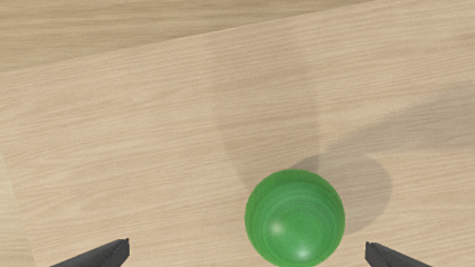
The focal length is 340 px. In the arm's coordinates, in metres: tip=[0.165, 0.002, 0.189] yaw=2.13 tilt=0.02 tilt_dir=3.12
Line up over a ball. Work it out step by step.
Ball: at (294, 219)
Spot straight below the gripper: (246, 186)
Gap right in the image ≈ 0.028 m
Gap up in the image ≈ -0.004 m
Image right, in the arm's axes = (cos(yaw), sin(yaw)) = (cos(2.13), sin(2.13)) = (-0.531, 0.848)
Image up, in the arm's axes = (-sin(yaw), cos(yaw)) = (-0.848, -0.531)
Move = gap right × image right + gap up × image up = 0.028 × (-0.531, 0.848) + (-0.004) × (-0.848, -0.531) = (-0.011, 0.026) m
New position = tip + move = (0.165, 0.002) + (-0.011, 0.026) = (0.154, 0.028) m
Distance to move = √((-0.011)² + 0.026²) = 0.028 m
Lined up already (within 0.02 m)? 0.028 ≥ 0.02, so no
